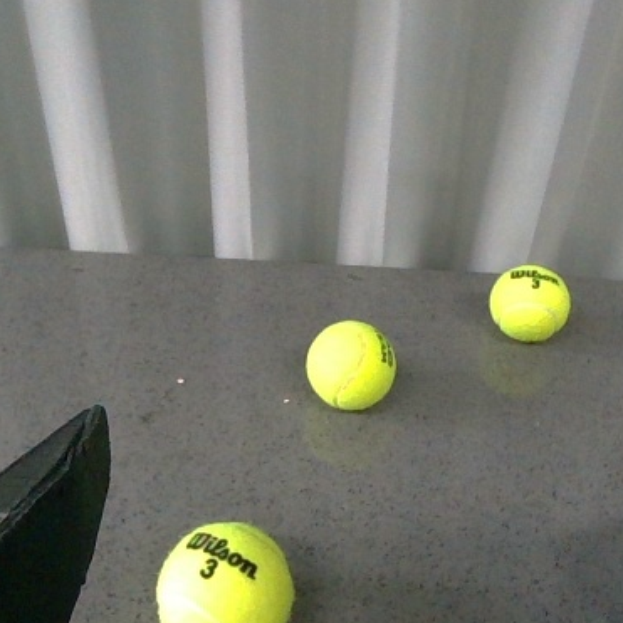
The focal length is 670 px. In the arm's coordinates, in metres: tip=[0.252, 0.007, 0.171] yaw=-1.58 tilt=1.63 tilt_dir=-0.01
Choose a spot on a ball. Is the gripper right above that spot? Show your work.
Ball: pixel (225, 588)
Spot straight below the gripper: below the picture
Offset right in the picture ≈ -0.045 m
Offset up in the picture ≈ 0.136 m
Picture right, in the arm's axes = (cos(yaw), sin(yaw)) = (cos(-1.58), sin(-1.58)) = (-0.009, -1.000)
Picture up, in the arm's axes = (-sin(yaw), cos(yaw)) = (1.000, -0.009)
Move = offset right × picture right + offset up × picture up = -0.045 × (-0.009, -1.000) + 0.136 × (1.000, -0.009) = (0.136, 0.044) m
Goal = tip + move = (0.252, 0.007) + (0.136, 0.044) = (0.388, 0.051) m
Distance to move = √(0.136² + 0.044²) = 0.143 m
Lined up (within 0.02 m)? 0.143 ≥ 0.02, so no
